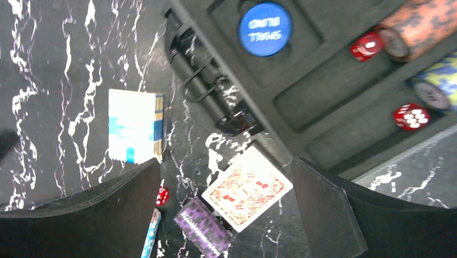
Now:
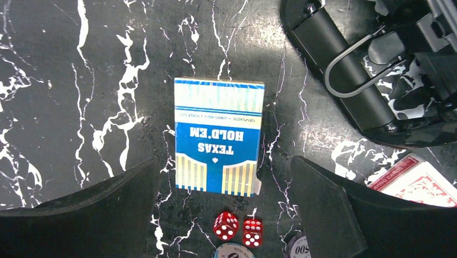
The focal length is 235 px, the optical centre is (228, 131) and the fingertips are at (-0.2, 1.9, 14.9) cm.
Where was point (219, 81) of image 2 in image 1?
[133, 92]
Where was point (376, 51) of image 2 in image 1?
[206, 75]
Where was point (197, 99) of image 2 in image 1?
[121, 102]
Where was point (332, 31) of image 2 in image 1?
[186, 64]
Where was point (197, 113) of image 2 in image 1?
[121, 110]
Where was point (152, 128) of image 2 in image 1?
[102, 122]
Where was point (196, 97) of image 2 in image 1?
[120, 101]
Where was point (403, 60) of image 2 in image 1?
[220, 81]
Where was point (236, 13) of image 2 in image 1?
[147, 54]
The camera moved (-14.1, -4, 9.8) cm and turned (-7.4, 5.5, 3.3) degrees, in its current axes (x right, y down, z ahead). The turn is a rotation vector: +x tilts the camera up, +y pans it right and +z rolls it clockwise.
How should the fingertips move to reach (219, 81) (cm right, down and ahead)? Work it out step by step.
In image 1: (133, 92)
Lens distortion: small
Corrected for the turn = (133, 92) rotated by (7.4, -5.5, -3.3) degrees = (99, 64)
Disparity in x = 99 - 219 = -120 px
Pixels from centre = 99 - 228 = -129 px
Depth = (focal length * move right - pixels from centre * move ahead) / disparity = (235 * (-14.1) - (-129) * 9.8) / (-120) = (-3313.5 - (-1264.2)) / (-120) = -2049.3 / (-120) = 17.1 cm
Right of the camera = (x - centre x) * depth / focal length = (219 - 228) * 17.1 / 235 = -0.7 cm
Down from the camera = (y - centre y) * depth / focal length = (81 - 131) * 17.1 / 235 = -3.6 cm
Offset = (right, down, depth) - fingertips = (-0.7, -3.6, 17.1) - (-0.2, 1.9, 14.9) = (-0.5, -5.5, 2.2) cm
If I closed now, would that point be between the fingertips? no
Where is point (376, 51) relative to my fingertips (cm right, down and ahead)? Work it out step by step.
In image 1: (206, 75)
Lens distortion: small
Corrected for the turn = (206, 75) rotated by (7.4, -5.5, -3.3) degrees = (177, 43)
Disparity in x = 177 - 376 = -199 px
Pixels from centre = 177 - 228 = -51 px
Depth = (focal length * move right - pixels from centre * move ahead) / disparity = (235 * (-14.1) - (-51) * 9.8) / (-199) = (-3313.5 - (-499.8)) / (-199) = -2813.7 / (-199) = 14.1 cm
Right of the camera ≈ 9.0 cm
Down from the camera ≈ -4.9 cm
Offset = (right, down, depth) - fingertips = (9.0, -4.9, 14.1) - (-0.2, 1.9, 14.9) = (9.2, -6.8, -0.8) cm
If I closed now, would that point be between the fingertips? no
